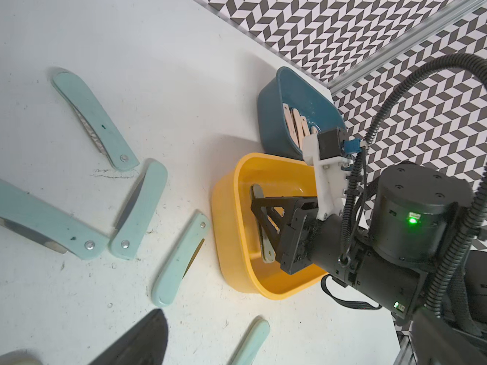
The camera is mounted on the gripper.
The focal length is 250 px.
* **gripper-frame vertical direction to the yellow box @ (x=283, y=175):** down
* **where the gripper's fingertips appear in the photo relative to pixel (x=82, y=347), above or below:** above
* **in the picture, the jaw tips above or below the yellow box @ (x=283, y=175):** below
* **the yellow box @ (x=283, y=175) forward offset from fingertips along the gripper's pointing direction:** 0.306m
